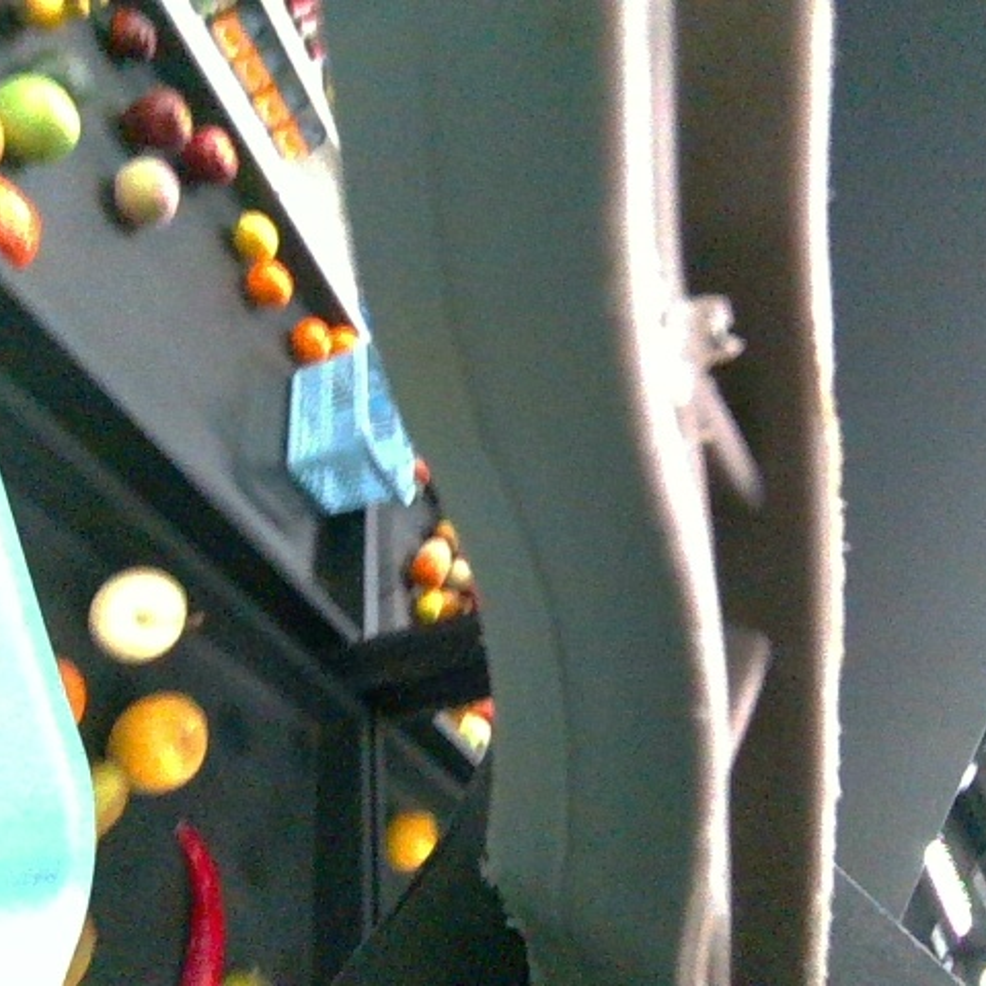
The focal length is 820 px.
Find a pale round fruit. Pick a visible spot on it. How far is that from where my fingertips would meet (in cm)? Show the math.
Where the fingertips would meet: at (588, 674), depth ≈ 10.2 cm
Pale round fruit: at (140, 604), depth ≈ 74.2 cm
Ahead = object depth − fingertip depth = 74.2 − 10.2 = 64.0 cm
Right of the fingertips ≈ -35.0 cm
Down from the fingertips ≈ 7.3 cm
Distance = √(ahead² + right² + down²) = √(64.0² + (-35.0)² + 7.3²) = 73.3 cm
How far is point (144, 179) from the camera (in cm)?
98.7
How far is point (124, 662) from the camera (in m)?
0.779
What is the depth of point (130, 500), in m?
0.754
